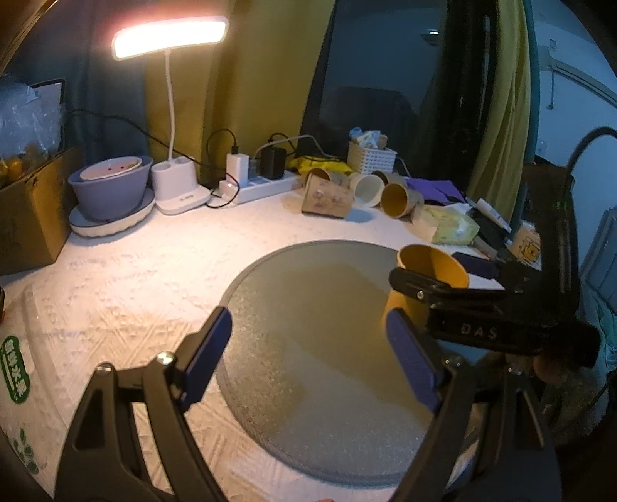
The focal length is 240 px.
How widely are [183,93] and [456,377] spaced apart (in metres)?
0.481

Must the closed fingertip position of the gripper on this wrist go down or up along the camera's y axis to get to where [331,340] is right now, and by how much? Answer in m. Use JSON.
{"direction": "down", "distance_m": 0.047}

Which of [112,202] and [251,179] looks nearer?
[112,202]

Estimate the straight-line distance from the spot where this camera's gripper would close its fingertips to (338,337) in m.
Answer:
0.092

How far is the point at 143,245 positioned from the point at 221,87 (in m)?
0.326

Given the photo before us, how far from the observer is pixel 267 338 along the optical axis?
0.638ft

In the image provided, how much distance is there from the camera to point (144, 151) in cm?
34.1

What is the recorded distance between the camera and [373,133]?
53.5 centimetres

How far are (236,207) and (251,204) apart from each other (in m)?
0.031

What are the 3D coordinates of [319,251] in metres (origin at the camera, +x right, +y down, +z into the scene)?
(0.017, 0.003, 0.320)

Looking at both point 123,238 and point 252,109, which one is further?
point 252,109

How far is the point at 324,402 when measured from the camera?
0.494ft

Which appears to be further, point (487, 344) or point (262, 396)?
point (262, 396)

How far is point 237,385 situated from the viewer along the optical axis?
152 mm

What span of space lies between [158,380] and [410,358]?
97 millimetres

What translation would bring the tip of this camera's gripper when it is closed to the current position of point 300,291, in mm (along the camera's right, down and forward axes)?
(-6, 10, 120)

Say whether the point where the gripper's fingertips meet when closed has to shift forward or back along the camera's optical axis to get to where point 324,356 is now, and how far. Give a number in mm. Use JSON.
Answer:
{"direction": "forward", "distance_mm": 56}

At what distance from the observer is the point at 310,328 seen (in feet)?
0.694

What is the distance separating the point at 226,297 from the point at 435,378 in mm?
207

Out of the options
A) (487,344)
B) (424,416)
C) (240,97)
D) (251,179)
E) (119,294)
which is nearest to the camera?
(487,344)

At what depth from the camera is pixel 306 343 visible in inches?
7.71

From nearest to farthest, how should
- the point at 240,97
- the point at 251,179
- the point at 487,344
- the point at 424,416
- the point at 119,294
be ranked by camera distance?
the point at 487,344 < the point at 424,416 < the point at 119,294 < the point at 240,97 < the point at 251,179

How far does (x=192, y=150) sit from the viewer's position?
15.29 inches

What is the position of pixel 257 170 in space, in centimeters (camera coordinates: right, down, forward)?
(-10.5, -16.9, 47.7)

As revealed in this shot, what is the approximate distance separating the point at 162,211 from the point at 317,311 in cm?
31.3

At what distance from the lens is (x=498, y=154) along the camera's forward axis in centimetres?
76.2

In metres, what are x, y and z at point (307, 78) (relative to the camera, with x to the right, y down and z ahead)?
(0.001, -0.367, 0.409)
